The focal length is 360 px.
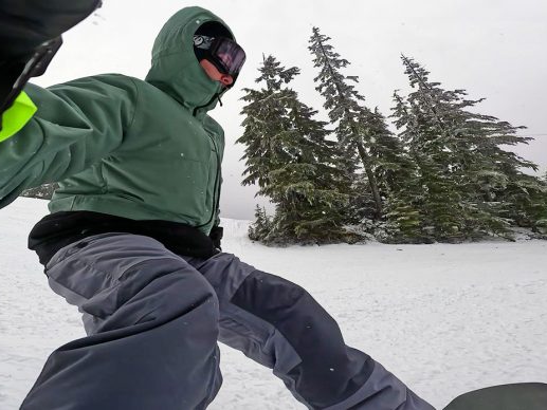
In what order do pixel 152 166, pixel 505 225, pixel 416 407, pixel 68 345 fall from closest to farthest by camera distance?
pixel 68 345
pixel 152 166
pixel 416 407
pixel 505 225

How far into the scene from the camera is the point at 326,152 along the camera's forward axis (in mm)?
19746

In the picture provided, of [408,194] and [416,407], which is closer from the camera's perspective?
[416,407]

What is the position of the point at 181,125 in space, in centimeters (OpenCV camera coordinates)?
(-44, -38, 169)

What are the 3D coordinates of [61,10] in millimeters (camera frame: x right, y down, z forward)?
(-266, -246, 437)

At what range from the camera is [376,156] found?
21.2 metres

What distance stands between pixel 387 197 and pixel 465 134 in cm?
591

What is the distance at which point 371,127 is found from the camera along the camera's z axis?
21.1 meters

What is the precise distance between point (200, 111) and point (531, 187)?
74.0ft

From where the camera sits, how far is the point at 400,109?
24.6 m

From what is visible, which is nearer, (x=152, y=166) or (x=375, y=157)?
(x=152, y=166)

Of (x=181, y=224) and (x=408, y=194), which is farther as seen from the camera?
(x=408, y=194)

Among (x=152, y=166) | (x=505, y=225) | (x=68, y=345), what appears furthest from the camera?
(x=505, y=225)

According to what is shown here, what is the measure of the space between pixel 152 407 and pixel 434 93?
87.1ft

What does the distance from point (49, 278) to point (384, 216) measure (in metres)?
18.6

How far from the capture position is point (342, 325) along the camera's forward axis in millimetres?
5141

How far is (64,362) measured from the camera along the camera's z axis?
31.9 inches

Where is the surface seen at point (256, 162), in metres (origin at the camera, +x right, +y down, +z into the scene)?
(-0.94, -2.30, 19.47)

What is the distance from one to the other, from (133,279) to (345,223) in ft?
65.0

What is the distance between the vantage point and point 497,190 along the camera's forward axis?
2143 centimetres

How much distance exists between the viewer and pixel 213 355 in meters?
1.01

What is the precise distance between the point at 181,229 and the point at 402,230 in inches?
686

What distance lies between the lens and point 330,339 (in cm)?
174
